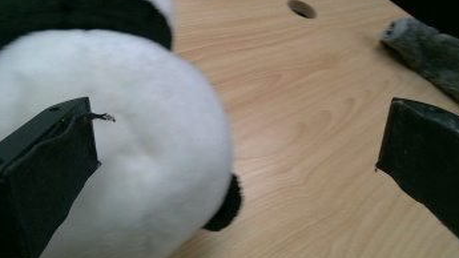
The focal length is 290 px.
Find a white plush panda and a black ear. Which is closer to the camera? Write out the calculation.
White plush panda: pixel (49, 21), depth: about 13.4 cm
Black ear: pixel (228, 212), depth: about 15.9 cm
Compare the depths: 13.4 < 15.9
Closer: white plush panda
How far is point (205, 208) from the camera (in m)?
0.132
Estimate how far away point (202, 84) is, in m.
0.146
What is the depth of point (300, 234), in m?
0.213
